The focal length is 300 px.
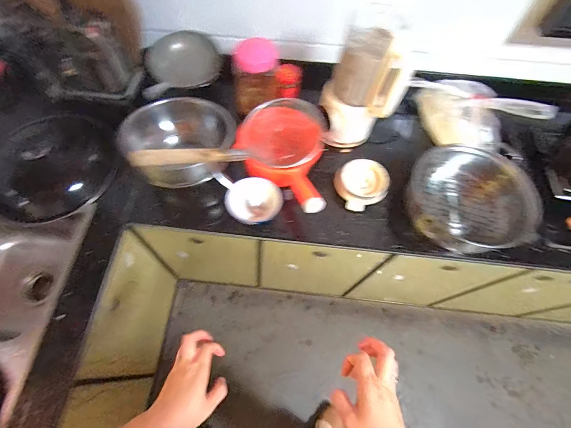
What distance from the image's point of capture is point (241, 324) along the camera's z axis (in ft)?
4.50

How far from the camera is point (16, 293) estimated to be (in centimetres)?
79.1

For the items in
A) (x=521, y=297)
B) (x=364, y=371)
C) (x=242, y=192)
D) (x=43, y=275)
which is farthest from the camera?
(x=521, y=297)

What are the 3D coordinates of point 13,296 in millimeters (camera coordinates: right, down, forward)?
(-762, 231, 788)

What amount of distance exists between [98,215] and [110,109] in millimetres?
320

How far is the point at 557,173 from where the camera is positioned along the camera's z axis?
34.27 inches

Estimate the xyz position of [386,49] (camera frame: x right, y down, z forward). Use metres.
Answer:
(0.195, -0.324, 0.614)

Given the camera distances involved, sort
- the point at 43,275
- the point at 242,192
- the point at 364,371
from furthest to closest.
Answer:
the point at 43,275
the point at 242,192
the point at 364,371

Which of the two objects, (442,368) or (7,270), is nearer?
(7,270)

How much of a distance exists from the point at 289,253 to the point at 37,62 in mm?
1111

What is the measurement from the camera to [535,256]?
2.817ft

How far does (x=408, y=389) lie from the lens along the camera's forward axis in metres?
1.35

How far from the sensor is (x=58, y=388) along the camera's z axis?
0.57 meters

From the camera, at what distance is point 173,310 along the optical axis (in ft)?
4.40

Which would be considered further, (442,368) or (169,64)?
(442,368)

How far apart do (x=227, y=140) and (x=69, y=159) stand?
47.1 centimetres

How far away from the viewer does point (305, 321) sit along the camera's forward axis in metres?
1.38

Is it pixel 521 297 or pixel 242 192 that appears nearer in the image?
pixel 242 192

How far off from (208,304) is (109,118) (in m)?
0.89

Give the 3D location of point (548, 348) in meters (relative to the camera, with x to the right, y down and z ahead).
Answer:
(1.198, 0.621, 1.497)

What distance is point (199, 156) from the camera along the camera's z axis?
0.58 meters

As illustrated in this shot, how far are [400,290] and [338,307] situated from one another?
28.5cm

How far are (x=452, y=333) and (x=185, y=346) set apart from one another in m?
1.31
